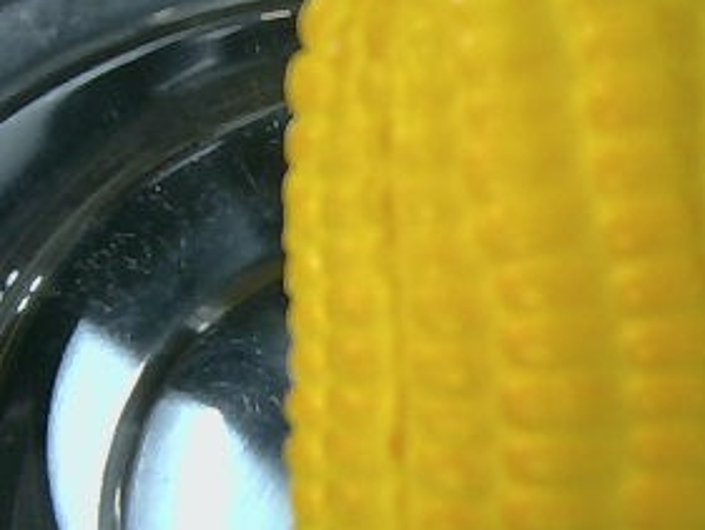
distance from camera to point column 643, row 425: 104 millimetres.
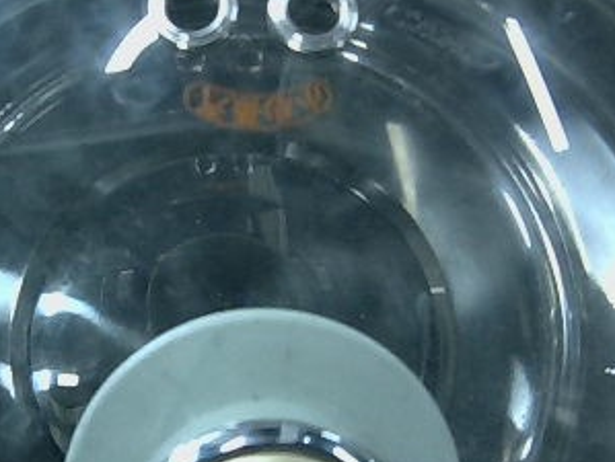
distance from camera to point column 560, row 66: 191 millimetres.
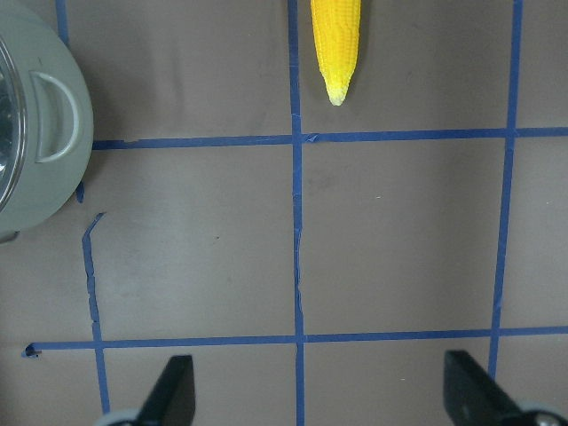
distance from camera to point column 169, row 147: 453 millimetres.
